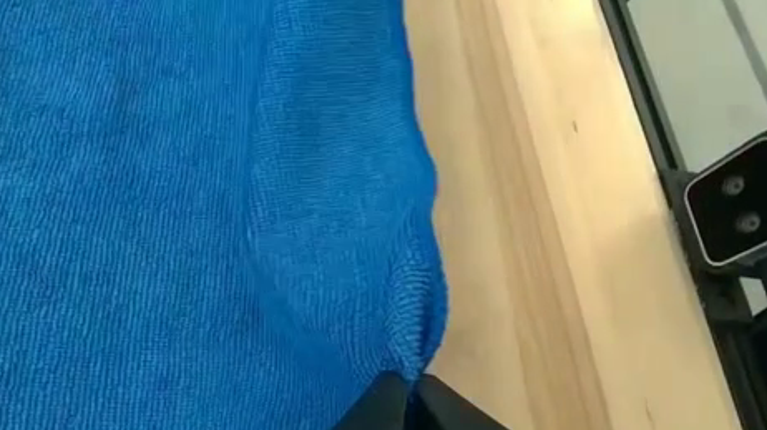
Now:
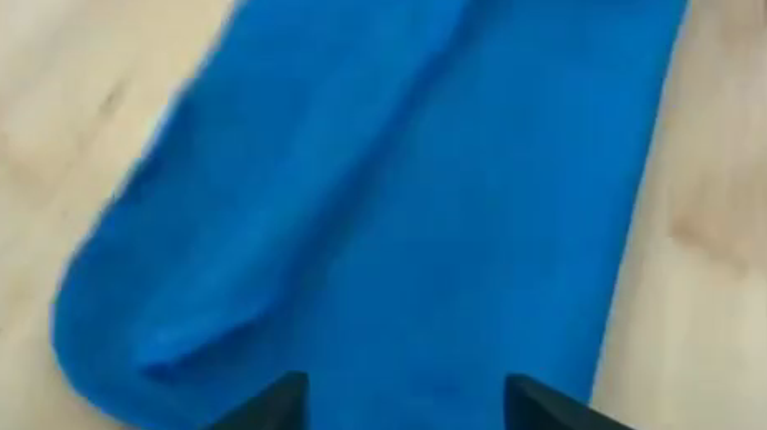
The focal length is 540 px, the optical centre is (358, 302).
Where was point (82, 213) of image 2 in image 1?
out of view
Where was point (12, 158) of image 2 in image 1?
out of view
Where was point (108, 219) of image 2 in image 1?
out of view
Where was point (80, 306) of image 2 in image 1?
out of view
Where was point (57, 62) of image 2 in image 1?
out of view
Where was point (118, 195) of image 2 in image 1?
out of view
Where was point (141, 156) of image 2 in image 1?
out of view
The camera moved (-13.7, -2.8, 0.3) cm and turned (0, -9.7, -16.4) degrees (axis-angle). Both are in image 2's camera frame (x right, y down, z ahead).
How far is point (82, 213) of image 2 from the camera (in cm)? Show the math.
In image 1: out of view, so can't triangulate
Depth by eye: about 14.4 cm
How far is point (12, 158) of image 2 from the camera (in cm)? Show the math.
In image 1: out of view, so can't triangulate
Depth by eye: about 14.4 cm
